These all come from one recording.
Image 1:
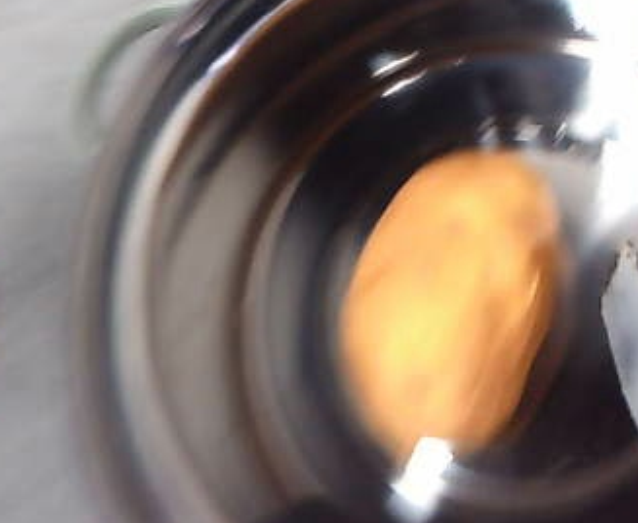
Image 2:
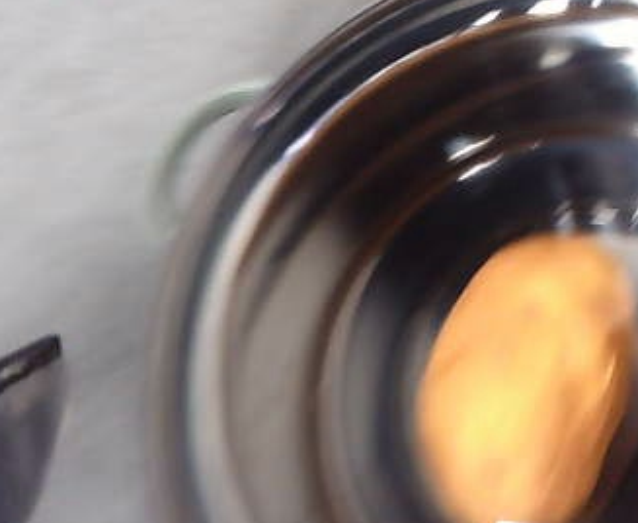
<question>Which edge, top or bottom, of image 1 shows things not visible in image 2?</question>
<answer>Bottom</answer>
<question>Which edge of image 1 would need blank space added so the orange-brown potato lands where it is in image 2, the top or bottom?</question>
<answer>Top</answer>
